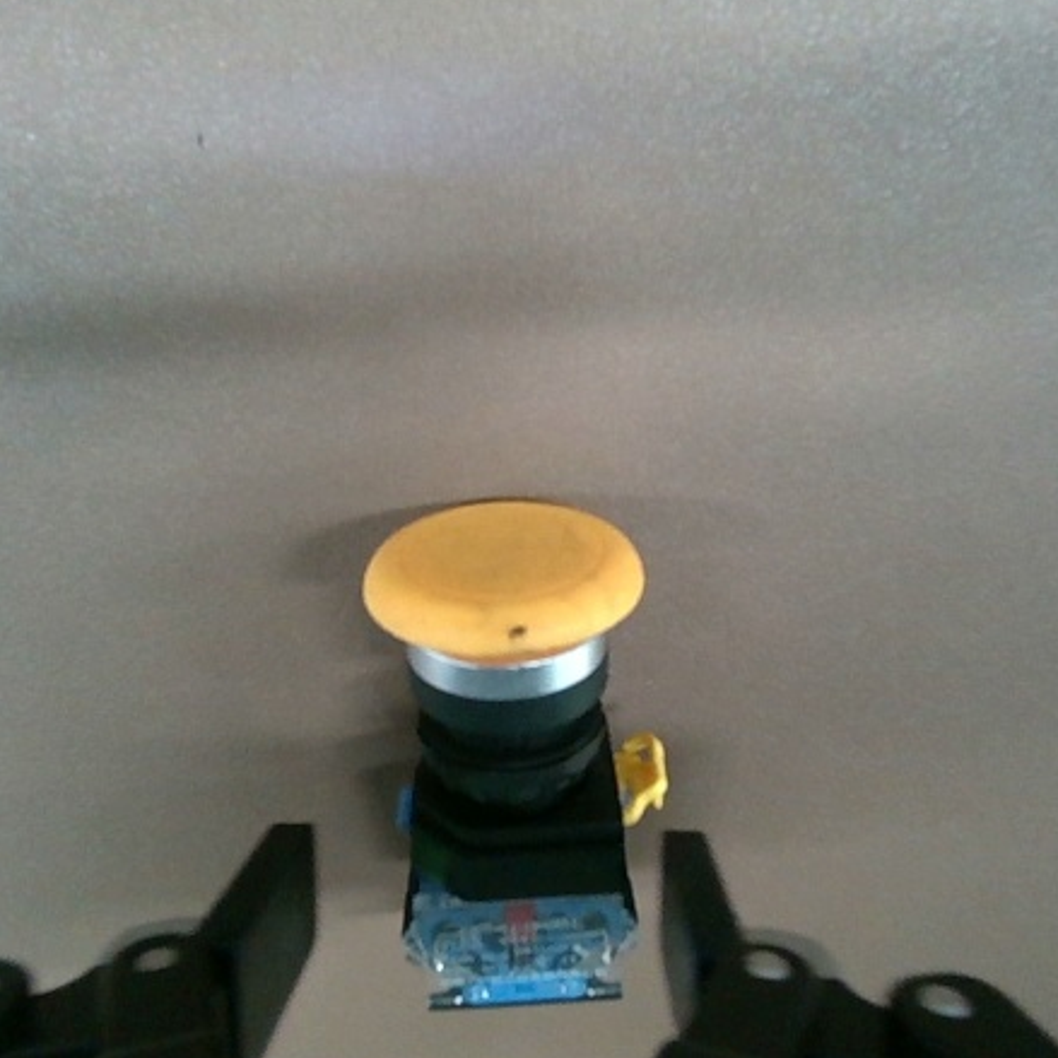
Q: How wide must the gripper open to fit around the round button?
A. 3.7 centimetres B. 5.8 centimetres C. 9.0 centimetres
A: A
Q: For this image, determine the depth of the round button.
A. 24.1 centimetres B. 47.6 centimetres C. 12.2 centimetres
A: C
